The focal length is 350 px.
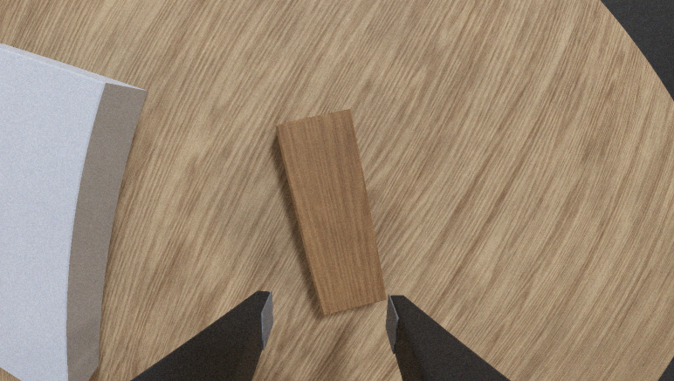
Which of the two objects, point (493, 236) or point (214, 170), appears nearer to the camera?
point (214, 170)

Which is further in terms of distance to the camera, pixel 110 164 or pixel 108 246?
pixel 108 246

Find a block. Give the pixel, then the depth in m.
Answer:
(333, 209), 0.179 m

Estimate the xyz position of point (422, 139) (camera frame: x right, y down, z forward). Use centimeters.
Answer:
(5.0, -3.0, 20.0)

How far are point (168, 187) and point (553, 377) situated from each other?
0.364 m

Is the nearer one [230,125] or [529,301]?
[230,125]

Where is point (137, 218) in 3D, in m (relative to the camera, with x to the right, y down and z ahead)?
(-0.118, 0.017, 0.185)

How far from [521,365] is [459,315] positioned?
0.101 metres

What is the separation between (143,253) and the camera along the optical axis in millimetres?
190

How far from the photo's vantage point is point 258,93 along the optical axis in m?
0.182

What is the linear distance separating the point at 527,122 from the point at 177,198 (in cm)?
22.4

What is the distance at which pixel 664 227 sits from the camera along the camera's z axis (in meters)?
0.254

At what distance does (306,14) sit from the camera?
0.177 m

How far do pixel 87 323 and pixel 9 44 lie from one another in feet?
0.638

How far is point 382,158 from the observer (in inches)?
7.82

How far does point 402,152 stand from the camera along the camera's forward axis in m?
0.199

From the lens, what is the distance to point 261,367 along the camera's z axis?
0.706 feet

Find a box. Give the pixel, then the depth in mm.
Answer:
(41, 209), 128 mm

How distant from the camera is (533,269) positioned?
231 mm
